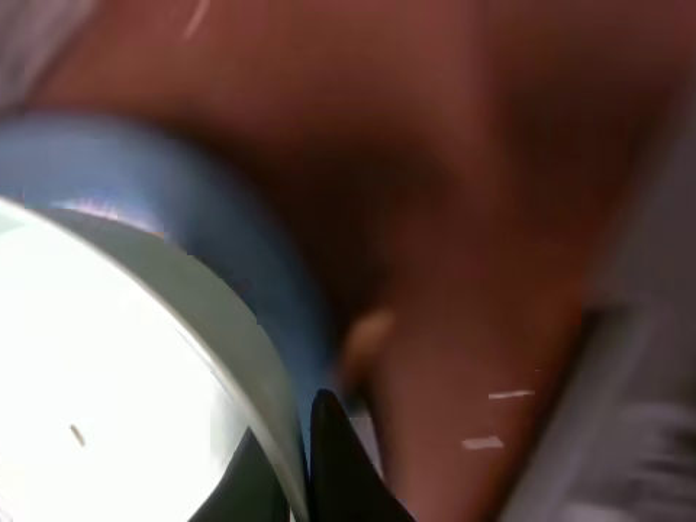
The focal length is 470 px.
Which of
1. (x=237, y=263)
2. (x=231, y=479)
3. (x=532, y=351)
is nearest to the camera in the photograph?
(x=231, y=479)

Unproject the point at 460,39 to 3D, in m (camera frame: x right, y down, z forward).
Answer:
(0.054, -0.109, 0.236)

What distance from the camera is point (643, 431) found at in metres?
0.233

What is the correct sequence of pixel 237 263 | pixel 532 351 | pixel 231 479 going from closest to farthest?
pixel 231 479, pixel 237 263, pixel 532 351

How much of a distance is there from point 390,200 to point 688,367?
160 mm

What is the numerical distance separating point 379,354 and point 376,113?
11.5cm

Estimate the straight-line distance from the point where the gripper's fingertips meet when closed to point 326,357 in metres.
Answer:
0.121

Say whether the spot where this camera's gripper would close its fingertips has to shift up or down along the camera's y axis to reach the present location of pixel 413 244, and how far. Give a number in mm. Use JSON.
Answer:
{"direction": "up", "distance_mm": 42}

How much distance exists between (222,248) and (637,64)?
8.69 inches

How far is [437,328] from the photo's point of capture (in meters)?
0.227

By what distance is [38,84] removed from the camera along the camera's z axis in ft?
0.690

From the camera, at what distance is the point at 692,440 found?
0.236 meters

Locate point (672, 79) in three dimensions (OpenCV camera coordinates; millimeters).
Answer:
(157, -89, 246)

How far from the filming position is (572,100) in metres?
0.240

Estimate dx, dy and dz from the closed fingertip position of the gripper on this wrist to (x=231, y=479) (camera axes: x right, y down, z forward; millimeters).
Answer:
(-6, -4, -30)

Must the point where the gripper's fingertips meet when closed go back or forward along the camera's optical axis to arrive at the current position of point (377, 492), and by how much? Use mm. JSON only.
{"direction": "back", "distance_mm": 32}

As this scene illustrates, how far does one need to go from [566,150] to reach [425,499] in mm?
179

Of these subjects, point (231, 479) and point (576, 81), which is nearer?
point (231, 479)

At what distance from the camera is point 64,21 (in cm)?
21.2

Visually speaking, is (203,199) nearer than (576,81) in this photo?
Yes

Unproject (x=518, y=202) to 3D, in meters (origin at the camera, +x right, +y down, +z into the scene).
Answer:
(0.081, -0.028, 0.235)

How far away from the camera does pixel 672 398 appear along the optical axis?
0.236 m

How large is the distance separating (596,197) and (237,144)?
6.89 inches

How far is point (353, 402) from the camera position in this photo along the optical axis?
0.221m

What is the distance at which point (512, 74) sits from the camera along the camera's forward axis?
0.238 m

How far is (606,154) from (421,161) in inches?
3.57
